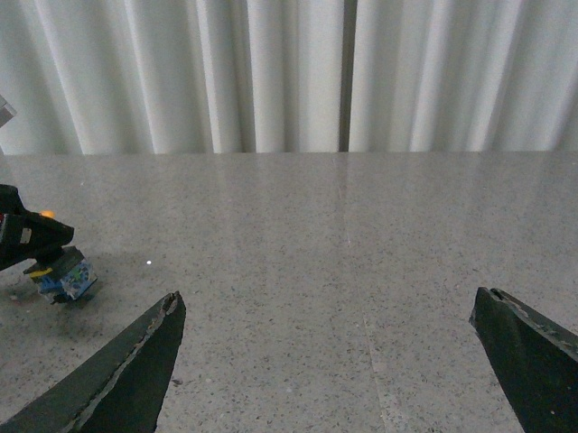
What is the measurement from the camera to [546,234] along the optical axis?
431mm

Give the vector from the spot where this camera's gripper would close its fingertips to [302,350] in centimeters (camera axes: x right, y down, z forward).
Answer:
(0.2, 8.1, 18.5)

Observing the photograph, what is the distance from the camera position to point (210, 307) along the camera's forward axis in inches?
12.91

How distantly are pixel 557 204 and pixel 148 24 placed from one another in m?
0.685

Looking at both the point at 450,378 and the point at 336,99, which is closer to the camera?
the point at 450,378

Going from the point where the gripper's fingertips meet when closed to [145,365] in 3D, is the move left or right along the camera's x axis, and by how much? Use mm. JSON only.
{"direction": "left", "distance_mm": 39}

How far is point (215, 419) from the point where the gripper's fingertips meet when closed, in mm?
185

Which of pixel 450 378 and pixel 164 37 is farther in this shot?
pixel 164 37

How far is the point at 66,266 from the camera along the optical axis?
30.8 centimetres

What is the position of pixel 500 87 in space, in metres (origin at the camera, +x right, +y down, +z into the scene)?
(0.373, -0.235, 0.628)

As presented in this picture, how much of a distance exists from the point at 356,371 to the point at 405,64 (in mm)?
553

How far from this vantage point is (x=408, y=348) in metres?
0.286

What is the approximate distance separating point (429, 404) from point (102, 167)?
2.025 ft

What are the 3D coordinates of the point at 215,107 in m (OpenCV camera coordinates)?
(-0.136, -0.209, 0.662)

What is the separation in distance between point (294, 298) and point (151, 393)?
0.858 ft

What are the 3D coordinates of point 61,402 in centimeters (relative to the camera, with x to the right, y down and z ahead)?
(-3.9, 3.1, 6.1)

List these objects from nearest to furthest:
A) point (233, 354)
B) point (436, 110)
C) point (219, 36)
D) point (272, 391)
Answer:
point (272, 391) → point (233, 354) → point (219, 36) → point (436, 110)

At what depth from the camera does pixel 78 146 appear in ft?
2.394

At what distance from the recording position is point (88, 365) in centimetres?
7.0

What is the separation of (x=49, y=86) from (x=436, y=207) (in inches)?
28.78

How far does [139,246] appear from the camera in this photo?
41.4 cm

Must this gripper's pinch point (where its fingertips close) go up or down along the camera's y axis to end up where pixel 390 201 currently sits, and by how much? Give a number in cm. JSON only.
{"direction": "up", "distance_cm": 5.0}

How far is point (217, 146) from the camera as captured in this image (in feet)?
2.311

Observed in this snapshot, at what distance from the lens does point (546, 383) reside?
76mm

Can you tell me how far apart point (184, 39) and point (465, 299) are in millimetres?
612

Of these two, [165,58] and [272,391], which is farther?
[165,58]

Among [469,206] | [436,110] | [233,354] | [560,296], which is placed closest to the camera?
[233,354]
